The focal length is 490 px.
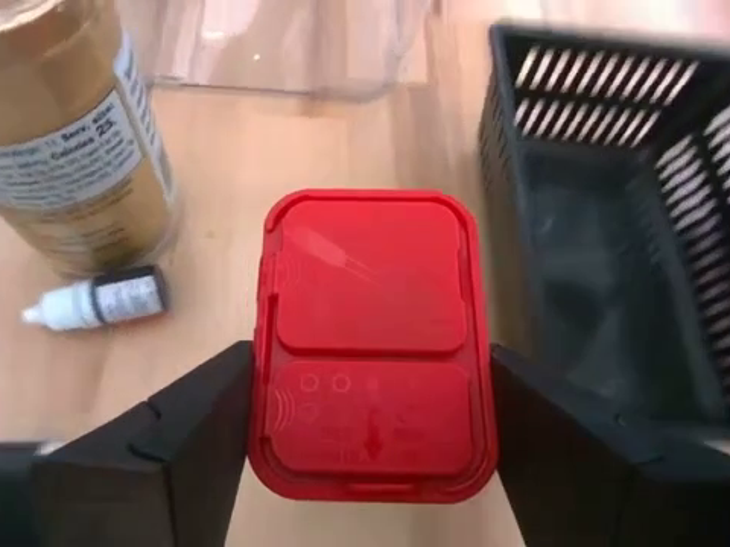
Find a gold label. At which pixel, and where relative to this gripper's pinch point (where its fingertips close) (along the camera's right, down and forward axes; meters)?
(46, 139), offset (-0.078, -0.051, 0.002)

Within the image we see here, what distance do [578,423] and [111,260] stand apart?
0.515 ft

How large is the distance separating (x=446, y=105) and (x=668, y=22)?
0.170 metres

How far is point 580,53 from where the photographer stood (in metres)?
0.209

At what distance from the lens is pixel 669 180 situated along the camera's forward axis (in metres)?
0.237

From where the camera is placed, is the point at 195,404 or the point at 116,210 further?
the point at 116,210

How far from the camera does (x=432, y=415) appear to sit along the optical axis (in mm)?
93

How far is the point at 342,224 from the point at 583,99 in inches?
6.64

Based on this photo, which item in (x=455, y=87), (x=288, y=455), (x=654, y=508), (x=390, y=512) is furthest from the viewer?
(x=455, y=87)

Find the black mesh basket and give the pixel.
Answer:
(637, 215)

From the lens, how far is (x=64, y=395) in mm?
166

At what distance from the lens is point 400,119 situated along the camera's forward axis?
0.245m

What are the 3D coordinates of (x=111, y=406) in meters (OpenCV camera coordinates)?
(-0.090, 0.047, 0.168)

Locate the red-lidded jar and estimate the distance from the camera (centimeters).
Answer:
[371,350], 9.6 centimeters

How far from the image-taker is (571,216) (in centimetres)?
23.7

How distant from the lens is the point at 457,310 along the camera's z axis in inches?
3.95

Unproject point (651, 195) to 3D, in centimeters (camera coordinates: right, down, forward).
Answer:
(13.6, -3.7, 24.3)

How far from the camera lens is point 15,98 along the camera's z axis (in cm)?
9.9

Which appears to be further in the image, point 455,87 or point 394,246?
point 455,87

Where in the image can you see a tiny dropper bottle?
(98,297)

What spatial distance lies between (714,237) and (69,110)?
236 millimetres

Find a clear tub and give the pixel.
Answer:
[289,47]
